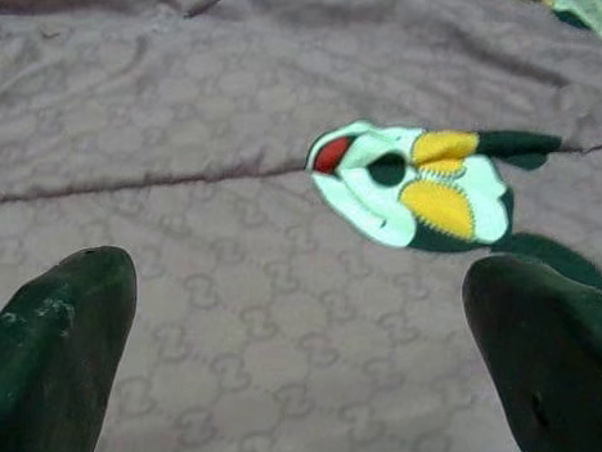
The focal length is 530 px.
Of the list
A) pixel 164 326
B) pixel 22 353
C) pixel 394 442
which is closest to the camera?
pixel 22 353

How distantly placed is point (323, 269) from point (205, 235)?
53 mm

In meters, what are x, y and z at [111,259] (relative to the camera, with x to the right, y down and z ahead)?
(-0.035, 0.006, 0.093)

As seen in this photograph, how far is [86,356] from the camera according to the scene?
73mm

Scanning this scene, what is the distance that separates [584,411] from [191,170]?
20.1 cm

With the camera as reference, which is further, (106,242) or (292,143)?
(292,143)

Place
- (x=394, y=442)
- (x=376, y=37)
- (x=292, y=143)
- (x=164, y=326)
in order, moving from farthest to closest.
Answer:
(x=376, y=37) > (x=292, y=143) > (x=164, y=326) > (x=394, y=442)

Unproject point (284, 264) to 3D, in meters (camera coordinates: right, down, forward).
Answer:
(-0.007, 0.016, 0.221)

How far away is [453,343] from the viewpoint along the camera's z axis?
0.20m

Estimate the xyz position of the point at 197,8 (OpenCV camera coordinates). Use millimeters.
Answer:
(-67, -140, 337)

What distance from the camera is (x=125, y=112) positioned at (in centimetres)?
26.9

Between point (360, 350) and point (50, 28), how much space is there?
0.855 ft

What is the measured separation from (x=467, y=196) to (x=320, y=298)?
10.7 centimetres

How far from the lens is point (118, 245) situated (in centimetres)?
21.0

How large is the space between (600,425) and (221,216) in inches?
7.21

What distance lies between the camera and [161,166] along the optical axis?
241mm

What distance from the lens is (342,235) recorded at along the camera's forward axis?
0.783 ft

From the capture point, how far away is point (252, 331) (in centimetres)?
19.7

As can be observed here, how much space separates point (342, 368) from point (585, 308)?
12.6 centimetres

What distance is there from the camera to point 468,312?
0.10 metres

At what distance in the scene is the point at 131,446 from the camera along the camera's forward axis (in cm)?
16.1

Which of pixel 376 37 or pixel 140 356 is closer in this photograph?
pixel 140 356

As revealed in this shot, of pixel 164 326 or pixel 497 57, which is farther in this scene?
pixel 497 57
